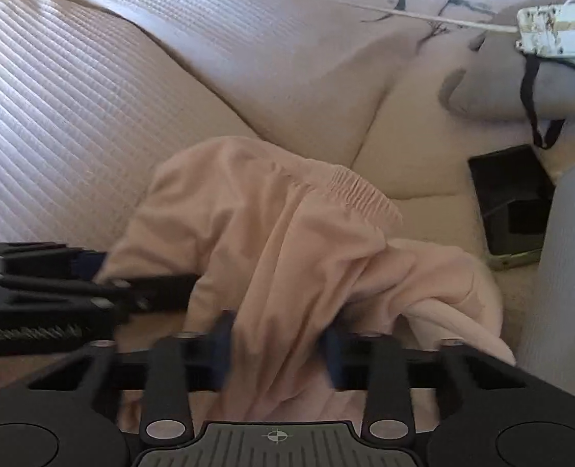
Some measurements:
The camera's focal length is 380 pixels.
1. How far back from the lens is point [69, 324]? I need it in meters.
0.124 m
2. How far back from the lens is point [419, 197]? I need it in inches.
14.2 in
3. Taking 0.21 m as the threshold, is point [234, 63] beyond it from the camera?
yes
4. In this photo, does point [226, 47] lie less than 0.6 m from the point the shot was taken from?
yes
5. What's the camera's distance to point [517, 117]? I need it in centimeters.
30.3 cm
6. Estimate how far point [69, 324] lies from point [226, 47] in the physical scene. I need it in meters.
0.377 m
